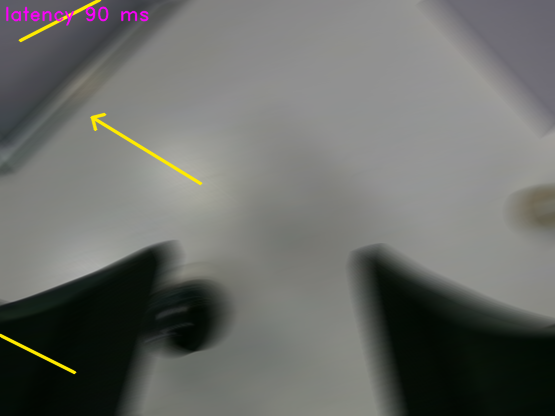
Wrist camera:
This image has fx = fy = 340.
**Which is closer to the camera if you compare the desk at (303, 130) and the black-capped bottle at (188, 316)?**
the black-capped bottle

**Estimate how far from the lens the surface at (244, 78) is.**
39.8 centimetres

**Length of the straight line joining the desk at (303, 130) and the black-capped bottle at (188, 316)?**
25.9 centimetres

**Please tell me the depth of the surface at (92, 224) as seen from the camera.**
35.2 centimetres

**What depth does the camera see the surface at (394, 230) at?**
43.6 centimetres

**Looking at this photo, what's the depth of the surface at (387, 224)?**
43.4 centimetres

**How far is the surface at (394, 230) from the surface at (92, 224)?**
35.4 centimetres

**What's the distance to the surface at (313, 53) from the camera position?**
42.1 centimetres

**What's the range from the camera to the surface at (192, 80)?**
38.4 centimetres

